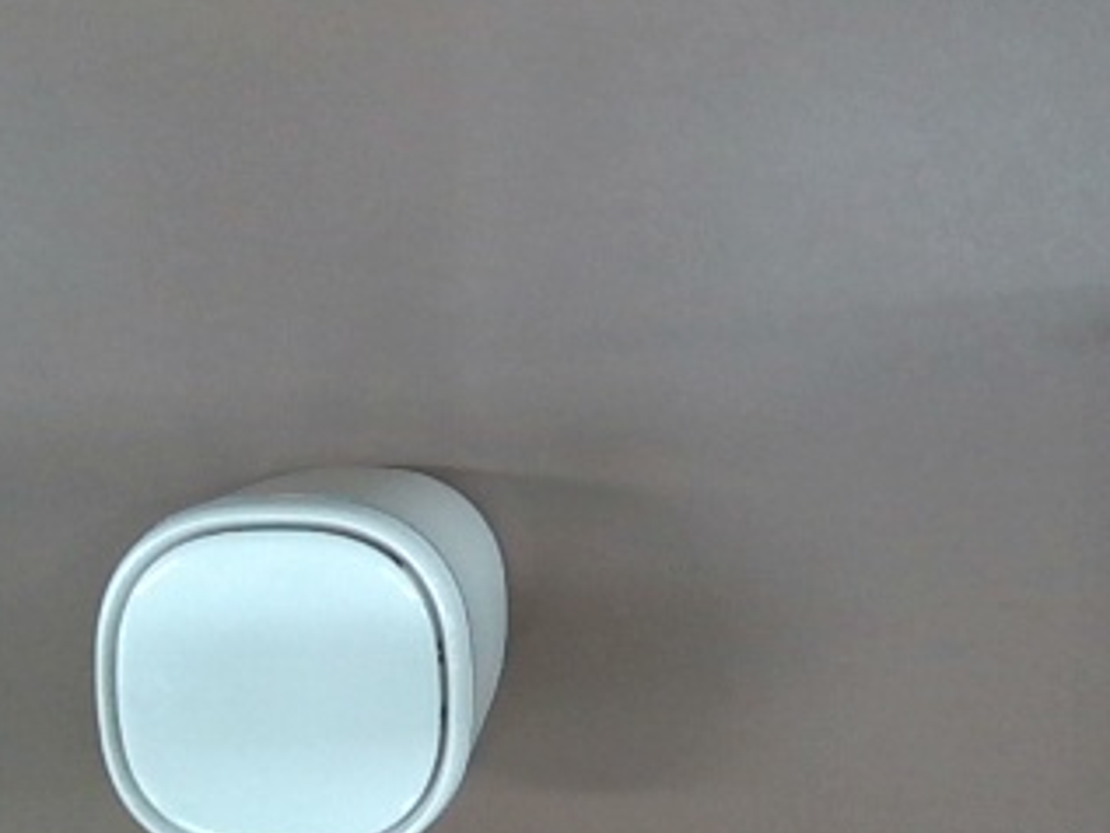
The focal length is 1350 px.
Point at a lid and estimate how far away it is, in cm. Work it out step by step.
Position in the image: (274, 680)
Endpoints: (106, 694), (442, 694)
Apparent span = 442 − 106 = 336 px
Physical span ≈ 12.0 cm
Distance from the camera = focal length × physical span ÷ apparent span = 1350 × 12.0 ÷ 336 = 48.2 cm
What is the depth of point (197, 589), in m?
0.474
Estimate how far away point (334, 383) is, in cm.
60.7
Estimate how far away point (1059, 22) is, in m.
0.595
